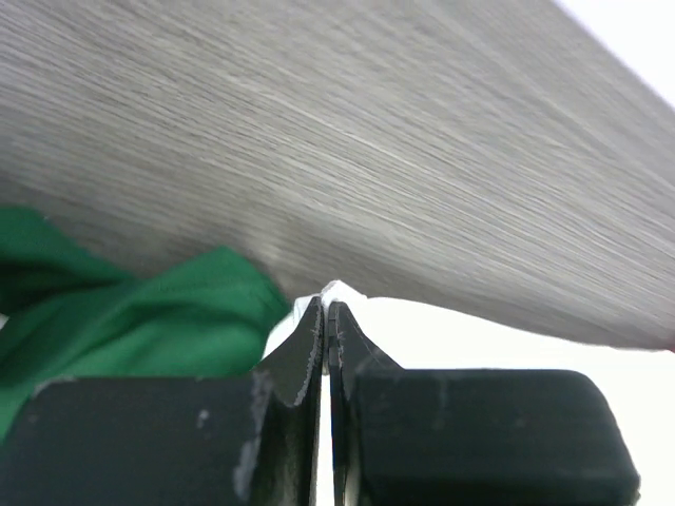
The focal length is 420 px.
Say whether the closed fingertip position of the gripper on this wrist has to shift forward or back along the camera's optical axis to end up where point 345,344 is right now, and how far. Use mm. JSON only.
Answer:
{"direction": "back", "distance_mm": 50}

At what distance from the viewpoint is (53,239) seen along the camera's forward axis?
0.15 metres

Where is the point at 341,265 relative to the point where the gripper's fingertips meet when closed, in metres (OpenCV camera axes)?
(0.005, -0.013, 0.064)

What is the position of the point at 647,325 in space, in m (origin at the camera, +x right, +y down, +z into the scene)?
(0.236, 0.053, 0.312)

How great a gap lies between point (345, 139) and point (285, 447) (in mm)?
168

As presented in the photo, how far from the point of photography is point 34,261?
0.14m

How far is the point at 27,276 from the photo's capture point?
0.14 metres

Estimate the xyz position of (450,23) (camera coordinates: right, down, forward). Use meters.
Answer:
(0.054, -0.112, 0.198)

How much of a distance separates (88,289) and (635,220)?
1.056 feet

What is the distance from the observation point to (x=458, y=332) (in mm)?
242

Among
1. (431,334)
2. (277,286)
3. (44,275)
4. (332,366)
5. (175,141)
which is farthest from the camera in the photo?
(431,334)

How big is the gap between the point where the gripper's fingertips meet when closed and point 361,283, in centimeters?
7.2

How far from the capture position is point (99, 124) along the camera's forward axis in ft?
0.53

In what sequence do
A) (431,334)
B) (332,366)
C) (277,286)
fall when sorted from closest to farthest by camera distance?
(332,366) < (277,286) < (431,334)

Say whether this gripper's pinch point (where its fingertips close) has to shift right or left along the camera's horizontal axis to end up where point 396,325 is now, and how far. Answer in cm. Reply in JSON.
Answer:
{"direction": "right", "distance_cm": 3.5}

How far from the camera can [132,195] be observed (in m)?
0.17

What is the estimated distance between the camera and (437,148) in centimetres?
21.4

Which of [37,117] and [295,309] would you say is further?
[295,309]

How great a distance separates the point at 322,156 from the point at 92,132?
3.76 inches

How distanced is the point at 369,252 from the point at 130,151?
0.12 m

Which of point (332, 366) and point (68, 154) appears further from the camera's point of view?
point (68, 154)

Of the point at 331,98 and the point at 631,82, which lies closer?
the point at 331,98

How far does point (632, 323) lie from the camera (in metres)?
0.31

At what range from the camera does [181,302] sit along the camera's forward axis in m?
0.17

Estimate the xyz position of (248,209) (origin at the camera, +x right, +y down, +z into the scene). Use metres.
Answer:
(-0.041, -0.021, 0.190)

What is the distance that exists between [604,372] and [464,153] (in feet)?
0.66
